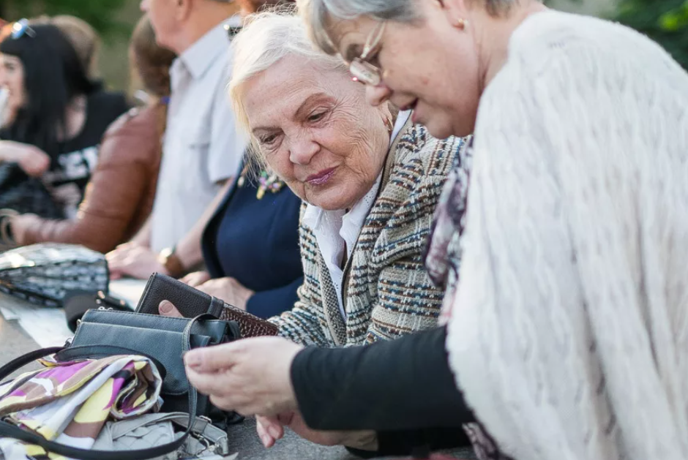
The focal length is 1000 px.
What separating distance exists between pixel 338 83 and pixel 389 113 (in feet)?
0.47

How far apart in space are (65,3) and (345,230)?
1351 cm

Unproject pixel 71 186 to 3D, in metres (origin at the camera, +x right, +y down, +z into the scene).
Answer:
(-1.45, -0.23, 5.28)

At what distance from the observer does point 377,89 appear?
5.67 ft

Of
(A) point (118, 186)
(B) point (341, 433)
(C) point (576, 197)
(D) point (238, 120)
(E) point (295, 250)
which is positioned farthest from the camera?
(A) point (118, 186)

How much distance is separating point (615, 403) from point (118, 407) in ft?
3.24

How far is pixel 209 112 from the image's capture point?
4.25 metres

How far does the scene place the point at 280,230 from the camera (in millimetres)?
3163

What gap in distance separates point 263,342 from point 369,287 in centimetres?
55

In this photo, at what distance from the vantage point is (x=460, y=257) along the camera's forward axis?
1.59 m

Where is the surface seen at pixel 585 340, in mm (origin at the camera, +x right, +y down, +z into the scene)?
(354, 162, 1477)

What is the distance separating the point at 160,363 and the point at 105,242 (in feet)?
8.99

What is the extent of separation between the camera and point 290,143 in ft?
7.57

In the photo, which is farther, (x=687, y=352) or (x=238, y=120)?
(x=238, y=120)

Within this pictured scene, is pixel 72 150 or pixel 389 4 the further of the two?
pixel 72 150

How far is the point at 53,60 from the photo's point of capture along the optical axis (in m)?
5.25

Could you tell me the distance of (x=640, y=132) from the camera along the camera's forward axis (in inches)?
58.0

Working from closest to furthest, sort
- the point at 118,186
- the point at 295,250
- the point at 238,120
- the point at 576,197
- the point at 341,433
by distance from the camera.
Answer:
the point at 576,197, the point at 341,433, the point at 238,120, the point at 295,250, the point at 118,186

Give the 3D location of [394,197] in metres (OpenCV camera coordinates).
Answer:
(0.11, -0.07, 2.14)

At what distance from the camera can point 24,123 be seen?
529 centimetres

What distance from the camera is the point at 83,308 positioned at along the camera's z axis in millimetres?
3357

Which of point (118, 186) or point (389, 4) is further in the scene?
point (118, 186)

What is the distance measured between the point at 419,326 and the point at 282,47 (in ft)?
2.38
